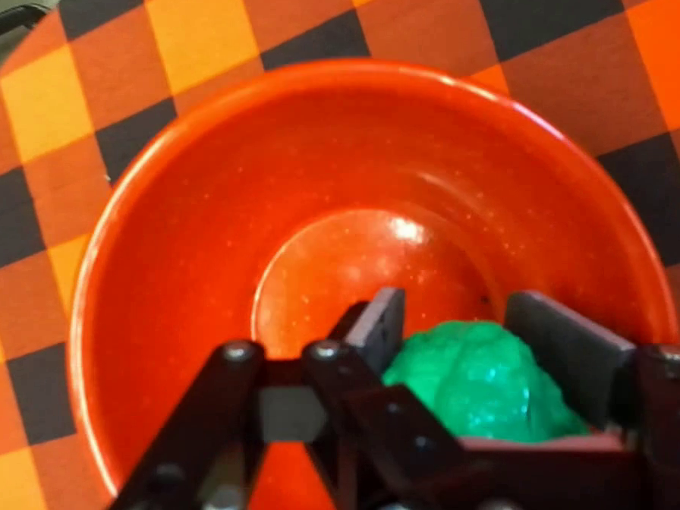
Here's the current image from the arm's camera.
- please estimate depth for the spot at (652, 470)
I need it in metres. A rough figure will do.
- Looks like 0.08 m.
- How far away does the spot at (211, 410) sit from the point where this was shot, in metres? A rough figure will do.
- 0.10 m, roughly.
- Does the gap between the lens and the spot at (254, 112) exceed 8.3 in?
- no
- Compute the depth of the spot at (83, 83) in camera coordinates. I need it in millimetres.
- The spot at (83, 83) sits about 242 mm away.
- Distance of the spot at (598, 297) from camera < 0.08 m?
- no
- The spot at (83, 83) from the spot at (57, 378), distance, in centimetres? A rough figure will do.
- Best guess: 13 cm.
